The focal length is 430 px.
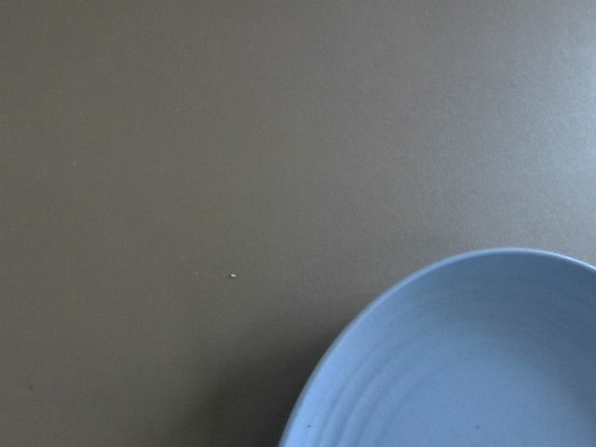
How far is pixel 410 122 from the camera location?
224 mm

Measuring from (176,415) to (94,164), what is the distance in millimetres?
106

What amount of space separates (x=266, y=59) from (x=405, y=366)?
6.13 inches

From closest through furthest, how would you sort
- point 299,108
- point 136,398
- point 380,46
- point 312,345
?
point 136,398 → point 312,345 → point 299,108 → point 380,46

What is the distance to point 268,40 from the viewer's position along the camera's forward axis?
0.707ft

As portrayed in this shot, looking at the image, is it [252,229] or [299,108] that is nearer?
[252,229]

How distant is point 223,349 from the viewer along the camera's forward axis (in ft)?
0.572

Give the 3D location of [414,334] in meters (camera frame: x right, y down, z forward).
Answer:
(0.048, 0.045, 0.178)

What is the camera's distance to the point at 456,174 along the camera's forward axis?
224 mm

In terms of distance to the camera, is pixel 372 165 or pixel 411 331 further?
pixel 372 165

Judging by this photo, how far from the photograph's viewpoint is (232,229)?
18.7cm

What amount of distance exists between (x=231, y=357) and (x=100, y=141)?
0.346 ft

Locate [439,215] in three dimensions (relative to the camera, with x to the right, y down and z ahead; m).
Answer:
(0.070, -0.005, 0.215)

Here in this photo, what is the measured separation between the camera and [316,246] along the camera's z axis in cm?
19.5

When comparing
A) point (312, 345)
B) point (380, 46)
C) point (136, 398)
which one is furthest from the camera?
point (380, 46)

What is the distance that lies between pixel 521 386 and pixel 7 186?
229 mm

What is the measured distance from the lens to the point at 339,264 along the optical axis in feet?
0.642

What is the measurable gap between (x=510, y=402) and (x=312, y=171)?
0.134 m

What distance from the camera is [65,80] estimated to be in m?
0.185

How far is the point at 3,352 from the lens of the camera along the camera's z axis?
15.5 cm

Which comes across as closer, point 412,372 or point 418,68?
point 412,372

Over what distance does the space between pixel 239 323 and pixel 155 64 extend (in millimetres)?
122

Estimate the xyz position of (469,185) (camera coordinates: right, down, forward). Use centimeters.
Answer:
(8.9, -2.1, 22.4)
